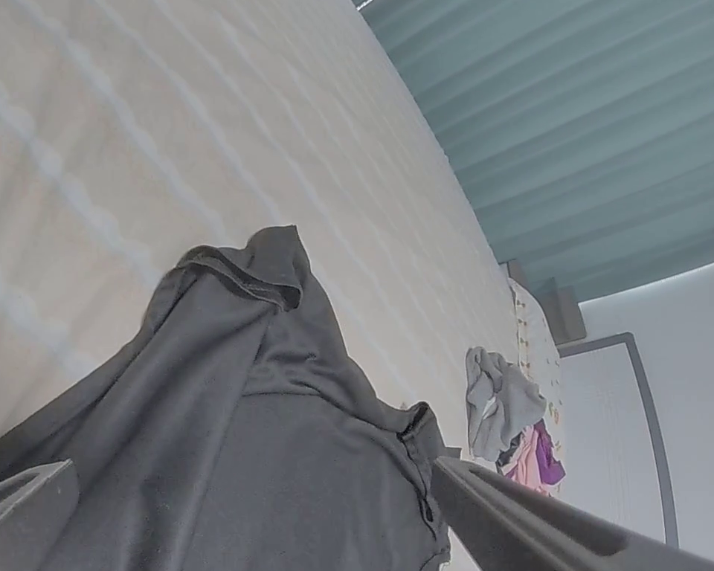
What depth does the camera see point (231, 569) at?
20.7 centimeters.
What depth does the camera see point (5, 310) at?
13.8 centimeters.
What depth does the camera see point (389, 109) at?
86.8 centimeters.
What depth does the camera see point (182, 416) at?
20.9 centimeters.
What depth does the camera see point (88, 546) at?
13.7 centimeters.
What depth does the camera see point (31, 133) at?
16.7 centimeters.
